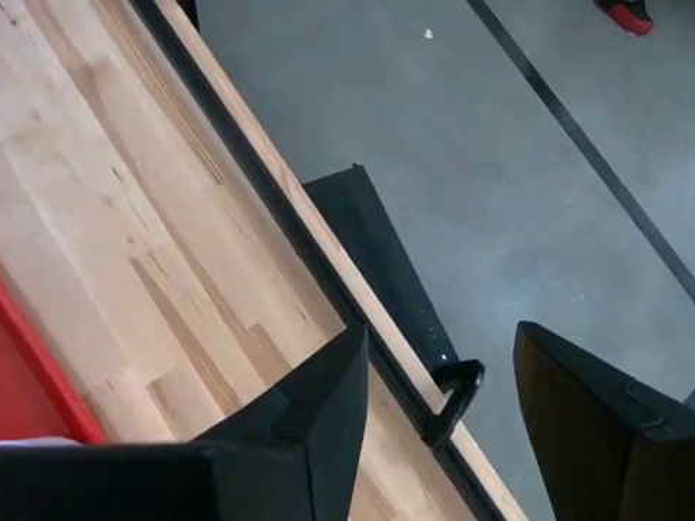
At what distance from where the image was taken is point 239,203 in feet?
1.658

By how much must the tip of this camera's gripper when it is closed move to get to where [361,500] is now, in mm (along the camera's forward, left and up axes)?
(336, 7, -209)

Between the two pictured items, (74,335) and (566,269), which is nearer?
(74,335)

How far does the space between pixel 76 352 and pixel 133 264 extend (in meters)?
0.092

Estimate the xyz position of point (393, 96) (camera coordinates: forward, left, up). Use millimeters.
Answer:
(1605, -160, 566)

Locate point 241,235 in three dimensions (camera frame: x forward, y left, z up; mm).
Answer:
(496, 108, 26)

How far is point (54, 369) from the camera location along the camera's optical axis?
1.360 ft

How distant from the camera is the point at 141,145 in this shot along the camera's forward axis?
505 millimetres

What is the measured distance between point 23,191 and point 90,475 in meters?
0.528

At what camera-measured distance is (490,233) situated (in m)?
1.524

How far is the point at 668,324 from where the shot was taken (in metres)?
1.552

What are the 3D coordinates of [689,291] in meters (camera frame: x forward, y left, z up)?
(1.608, -1.265, -0.115)

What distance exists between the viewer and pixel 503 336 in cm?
143.2

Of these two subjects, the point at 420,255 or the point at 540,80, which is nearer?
the point at 420,255

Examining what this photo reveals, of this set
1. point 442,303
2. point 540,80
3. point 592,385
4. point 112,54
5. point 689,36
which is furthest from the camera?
point 689,36

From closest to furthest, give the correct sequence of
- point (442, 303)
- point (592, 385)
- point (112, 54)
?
1. point (592, 385)
2. point (112, 54)
3. point (442, 303)

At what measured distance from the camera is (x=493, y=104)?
5.499 ft

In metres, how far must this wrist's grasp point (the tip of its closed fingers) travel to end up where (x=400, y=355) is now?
0.379

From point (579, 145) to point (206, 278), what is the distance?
165.4 centimetres

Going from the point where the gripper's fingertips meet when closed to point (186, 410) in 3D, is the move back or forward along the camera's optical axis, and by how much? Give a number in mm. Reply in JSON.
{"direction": "forward", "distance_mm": 335}

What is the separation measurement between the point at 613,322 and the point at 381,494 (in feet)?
4.526

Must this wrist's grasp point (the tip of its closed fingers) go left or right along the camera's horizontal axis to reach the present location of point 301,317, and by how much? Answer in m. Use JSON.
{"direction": "left", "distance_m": 0.066}

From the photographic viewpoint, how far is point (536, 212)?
1.579 m

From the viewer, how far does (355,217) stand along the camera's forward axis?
87.6 centimetres

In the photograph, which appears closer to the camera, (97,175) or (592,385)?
(592,385)

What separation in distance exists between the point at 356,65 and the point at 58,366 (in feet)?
4.734

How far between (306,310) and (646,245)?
5.322ft
